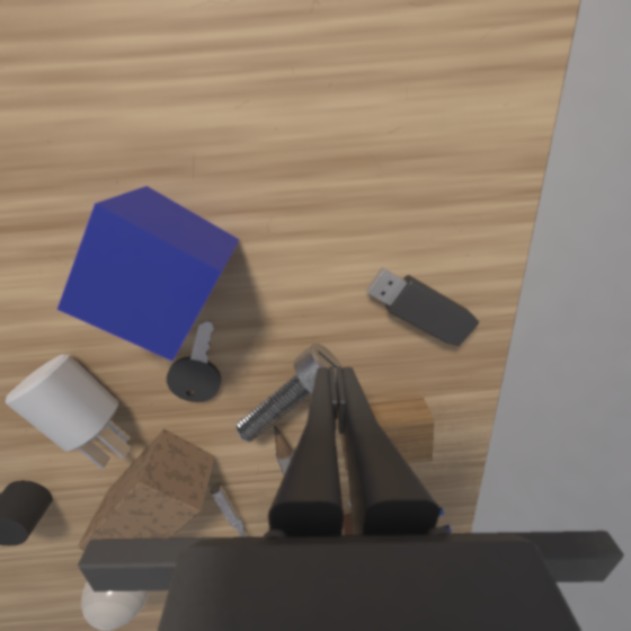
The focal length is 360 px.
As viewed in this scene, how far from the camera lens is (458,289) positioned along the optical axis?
0.158 meters

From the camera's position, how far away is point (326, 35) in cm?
11.5

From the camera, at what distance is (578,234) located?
0.863m

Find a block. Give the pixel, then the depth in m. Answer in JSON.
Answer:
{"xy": [406, 427], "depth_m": 0.171}

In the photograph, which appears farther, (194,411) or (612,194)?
(612,194)

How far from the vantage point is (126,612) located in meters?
0.205

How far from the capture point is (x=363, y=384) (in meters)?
0.180

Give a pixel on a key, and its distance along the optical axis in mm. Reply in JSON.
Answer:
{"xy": [195, 371], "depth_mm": 168}

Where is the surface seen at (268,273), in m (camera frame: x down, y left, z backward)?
(-0.018, 0.020, -0.151)

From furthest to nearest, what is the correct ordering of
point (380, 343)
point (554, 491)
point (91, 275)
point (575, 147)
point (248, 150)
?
point (554, 491) > point (575, 147) > point (380, 343) > point (248, 150) > point (91, 275)

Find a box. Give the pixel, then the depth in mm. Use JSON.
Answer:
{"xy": [153, 492], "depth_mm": 160}

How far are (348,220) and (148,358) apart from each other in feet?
0.366

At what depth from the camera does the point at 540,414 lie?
1124mm

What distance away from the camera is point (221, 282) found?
0.151 metres

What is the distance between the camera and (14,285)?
0.486ft

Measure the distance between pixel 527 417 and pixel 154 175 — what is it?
1293mm

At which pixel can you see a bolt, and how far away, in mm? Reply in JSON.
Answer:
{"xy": [287, 392], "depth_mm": 160}

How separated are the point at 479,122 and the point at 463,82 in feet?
0.047

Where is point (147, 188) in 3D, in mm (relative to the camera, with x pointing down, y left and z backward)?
(-46, 62, -130)

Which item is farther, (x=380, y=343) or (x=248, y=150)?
(x=380, y=343)

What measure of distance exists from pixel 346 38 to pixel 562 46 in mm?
73

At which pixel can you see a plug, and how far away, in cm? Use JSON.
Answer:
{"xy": [423, 307], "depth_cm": 15.2}
